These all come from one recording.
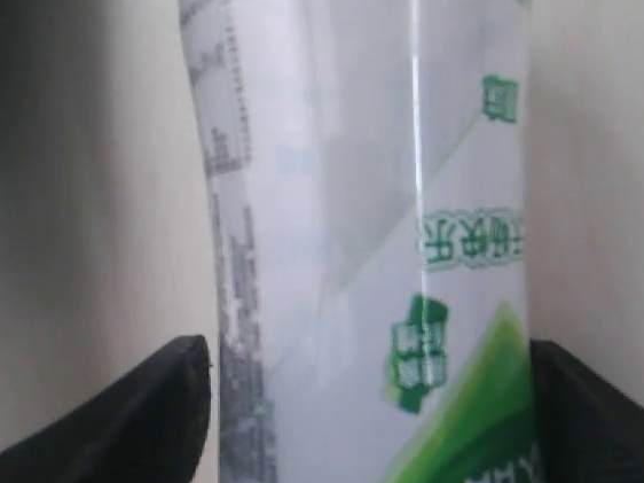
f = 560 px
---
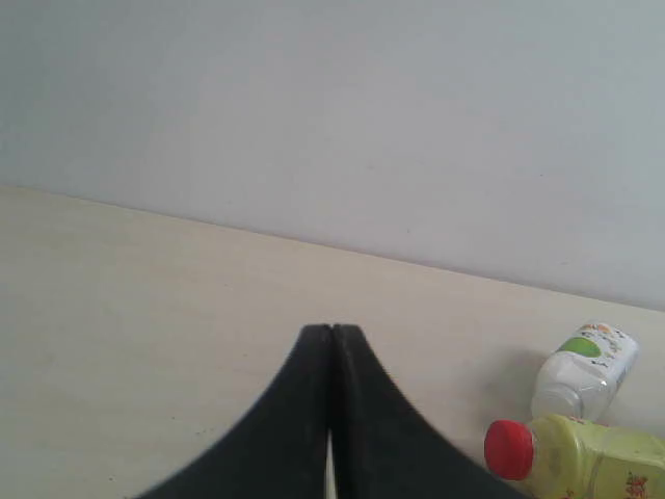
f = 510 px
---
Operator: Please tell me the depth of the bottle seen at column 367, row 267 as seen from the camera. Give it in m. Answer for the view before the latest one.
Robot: It's 0.078 m away.
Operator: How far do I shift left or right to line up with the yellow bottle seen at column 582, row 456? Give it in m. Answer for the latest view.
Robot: It's 0.169 m to the right.
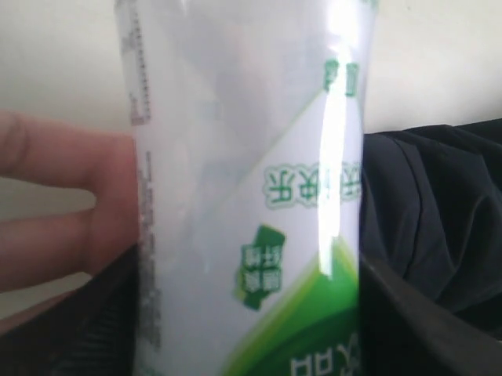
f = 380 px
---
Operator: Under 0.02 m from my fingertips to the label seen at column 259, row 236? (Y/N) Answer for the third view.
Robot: N
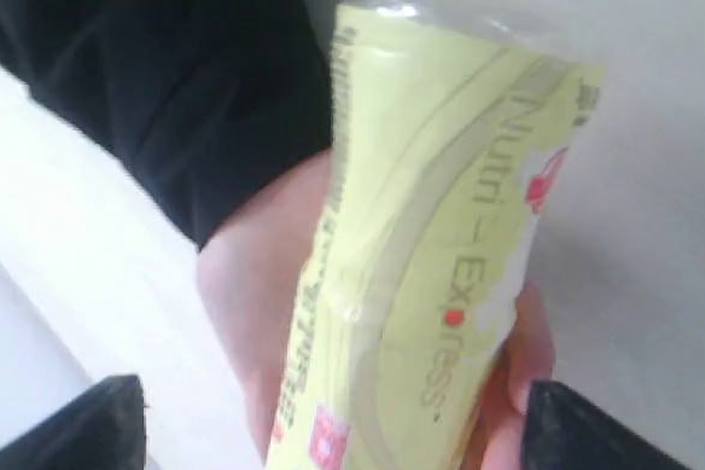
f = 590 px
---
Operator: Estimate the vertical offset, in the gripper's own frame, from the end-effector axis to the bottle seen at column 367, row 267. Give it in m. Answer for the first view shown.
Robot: Looks like 0.039 m up.
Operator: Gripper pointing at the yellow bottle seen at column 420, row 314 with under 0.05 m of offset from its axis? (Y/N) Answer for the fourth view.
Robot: Y
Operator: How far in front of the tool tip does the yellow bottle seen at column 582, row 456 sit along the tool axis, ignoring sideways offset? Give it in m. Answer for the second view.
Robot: Close to 0.173 m.
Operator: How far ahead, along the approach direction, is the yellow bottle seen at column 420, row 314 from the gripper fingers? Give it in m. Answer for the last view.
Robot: I'd say 0.025 m.
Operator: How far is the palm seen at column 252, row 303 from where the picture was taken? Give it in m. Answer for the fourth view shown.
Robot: Maybe 0.205 m.
